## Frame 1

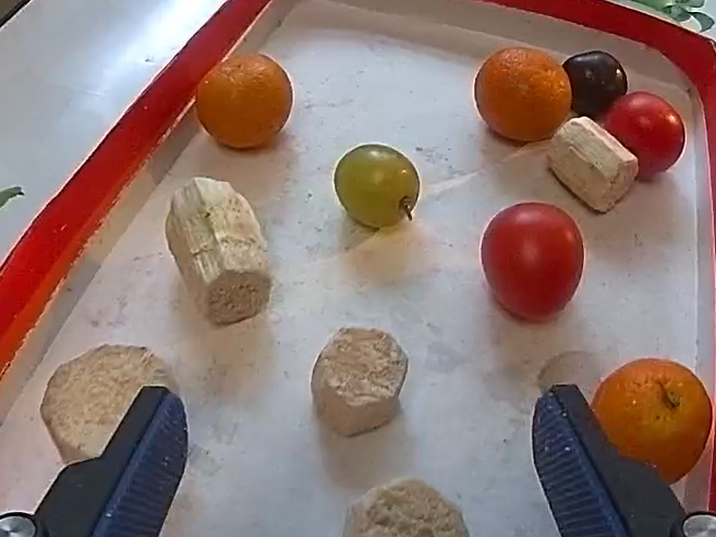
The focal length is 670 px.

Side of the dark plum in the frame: right.
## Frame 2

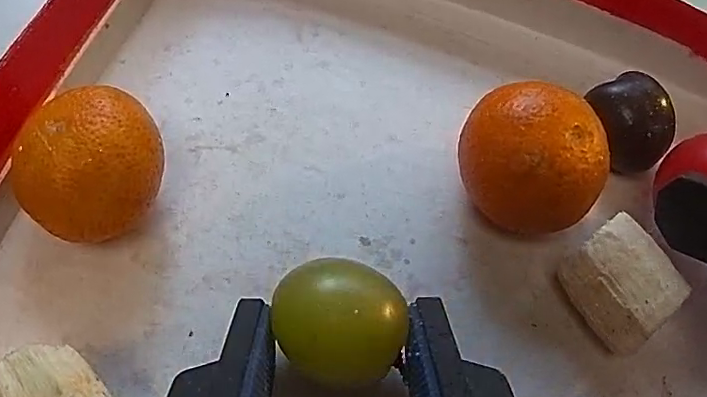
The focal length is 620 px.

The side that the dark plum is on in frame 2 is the right.
